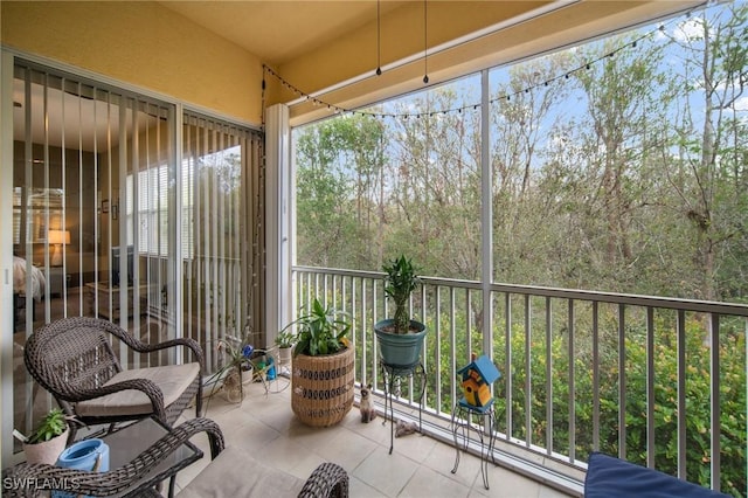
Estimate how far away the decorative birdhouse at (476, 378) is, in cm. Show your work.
Edge pixels: (479, 355), (479, 408)
Real span: about 29.0 cm
Span in pixels = 408 - 355 = 53 px
Focal length: about 310 px
Distance from the camera = focal length * real span / span in pixels = 310 * 29.0 / 53 = 169.6 cm
